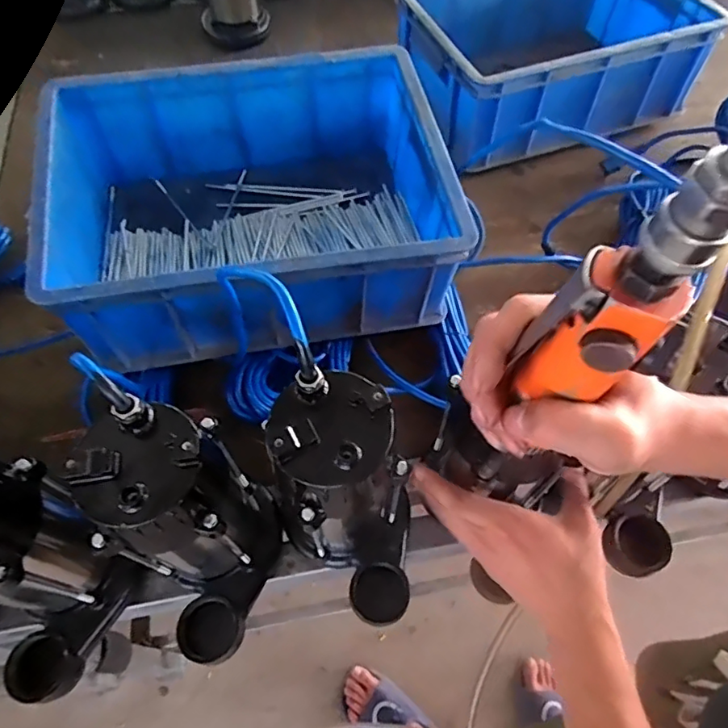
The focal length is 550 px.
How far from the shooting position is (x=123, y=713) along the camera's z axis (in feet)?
3.895

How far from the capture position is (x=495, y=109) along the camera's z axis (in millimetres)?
738

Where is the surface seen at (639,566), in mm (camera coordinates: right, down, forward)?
(255, 188, 506)

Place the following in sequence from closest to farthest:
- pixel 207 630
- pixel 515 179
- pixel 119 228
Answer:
pixel 207 630, pixel 119 228, pixel 515 179

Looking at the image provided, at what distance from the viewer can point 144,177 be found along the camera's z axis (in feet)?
2.330

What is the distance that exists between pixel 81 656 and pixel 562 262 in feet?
2.194

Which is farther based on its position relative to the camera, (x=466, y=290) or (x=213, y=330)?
(x=466, y=290)

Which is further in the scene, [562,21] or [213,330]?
[562,21]

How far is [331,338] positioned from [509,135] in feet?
1.387

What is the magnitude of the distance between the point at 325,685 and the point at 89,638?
82.5cm

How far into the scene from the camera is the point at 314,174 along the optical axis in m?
0.719

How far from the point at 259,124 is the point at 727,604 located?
1.404m

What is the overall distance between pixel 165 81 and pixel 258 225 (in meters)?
0.183

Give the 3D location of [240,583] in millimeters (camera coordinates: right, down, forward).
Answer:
(-115, 203, 506)

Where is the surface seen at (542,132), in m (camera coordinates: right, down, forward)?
(0.263, -0.340, 0.803)

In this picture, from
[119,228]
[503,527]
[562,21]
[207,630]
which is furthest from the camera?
[562,21]

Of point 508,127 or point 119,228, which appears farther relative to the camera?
point 508,127

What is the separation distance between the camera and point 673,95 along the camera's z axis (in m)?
0.852

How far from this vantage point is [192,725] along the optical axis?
47.27 inches

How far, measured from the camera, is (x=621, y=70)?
2.492 ft

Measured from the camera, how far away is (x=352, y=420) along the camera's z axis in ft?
1.207

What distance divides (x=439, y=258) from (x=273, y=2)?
86.3cm

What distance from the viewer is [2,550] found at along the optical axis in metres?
0.370
